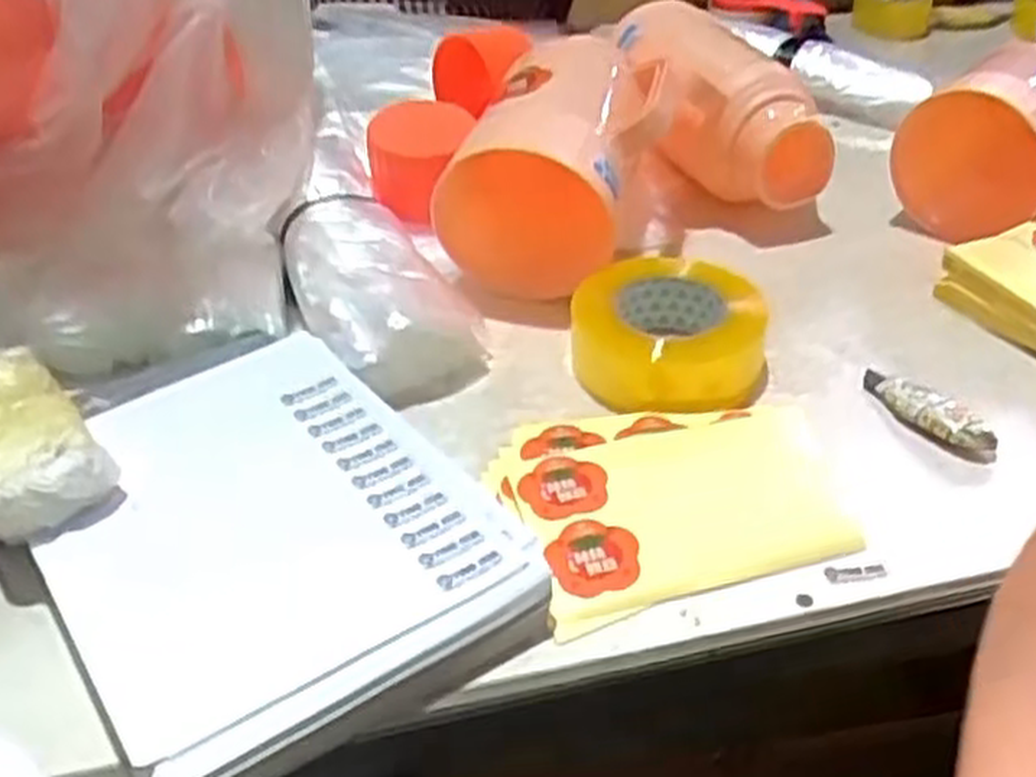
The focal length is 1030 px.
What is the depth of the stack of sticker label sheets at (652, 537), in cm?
63.5
